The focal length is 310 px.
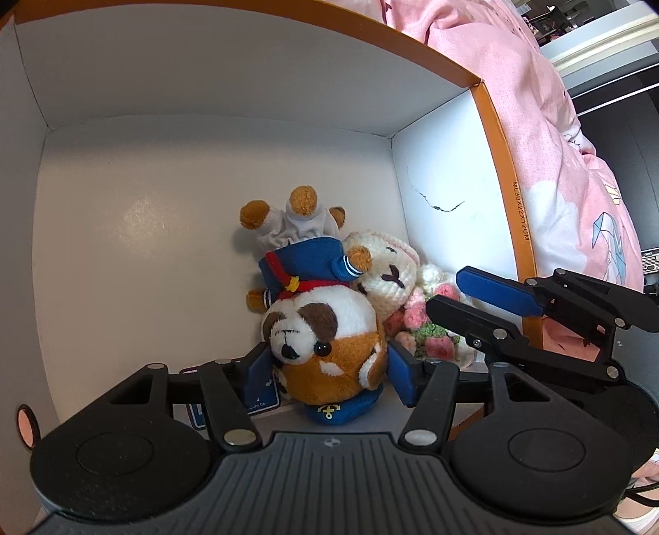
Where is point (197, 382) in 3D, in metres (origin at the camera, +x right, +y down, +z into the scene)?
(-0.044, 0.035, 0.091)

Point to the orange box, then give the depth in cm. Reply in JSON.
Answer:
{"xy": [486, 136], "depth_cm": 18.5}

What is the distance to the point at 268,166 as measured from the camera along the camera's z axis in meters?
0.206

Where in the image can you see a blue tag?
[263, 401]

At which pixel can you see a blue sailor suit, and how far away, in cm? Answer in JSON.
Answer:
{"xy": [310, 261], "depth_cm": 16.2}

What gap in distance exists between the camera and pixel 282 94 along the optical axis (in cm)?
17.8

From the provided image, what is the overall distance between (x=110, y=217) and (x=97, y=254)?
0.023m

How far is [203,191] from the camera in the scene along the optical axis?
18.0cm

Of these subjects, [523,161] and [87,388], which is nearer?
[87,388]

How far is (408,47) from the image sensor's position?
0.140 metres

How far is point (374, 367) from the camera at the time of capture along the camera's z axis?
13.4 centimetres

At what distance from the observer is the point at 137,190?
0.158m

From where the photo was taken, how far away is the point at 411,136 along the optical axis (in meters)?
0.247

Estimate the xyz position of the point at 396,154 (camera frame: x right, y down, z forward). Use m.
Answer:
(0.061, -0.112, 0.266)

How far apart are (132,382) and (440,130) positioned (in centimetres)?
25.6

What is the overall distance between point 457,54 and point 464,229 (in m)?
0.193

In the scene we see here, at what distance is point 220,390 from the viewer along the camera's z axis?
8.1cm

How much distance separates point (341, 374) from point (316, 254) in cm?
6.4

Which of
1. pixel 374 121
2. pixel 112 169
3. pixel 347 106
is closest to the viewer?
pixel 112 169

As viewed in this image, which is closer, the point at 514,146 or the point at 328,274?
the point at 328,274
